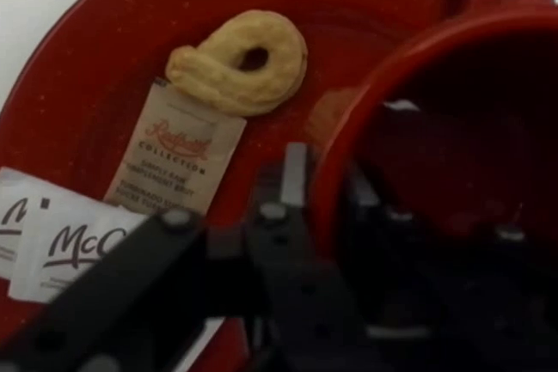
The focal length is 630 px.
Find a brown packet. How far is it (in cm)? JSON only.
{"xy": [174, 153], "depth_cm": 26.6}
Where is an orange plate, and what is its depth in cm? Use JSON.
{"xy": [124, 15], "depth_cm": 25.5}
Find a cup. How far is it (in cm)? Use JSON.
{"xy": [554, 135], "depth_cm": 18.8}
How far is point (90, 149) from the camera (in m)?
0.266
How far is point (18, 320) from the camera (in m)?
0.260
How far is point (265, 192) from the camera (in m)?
0.140
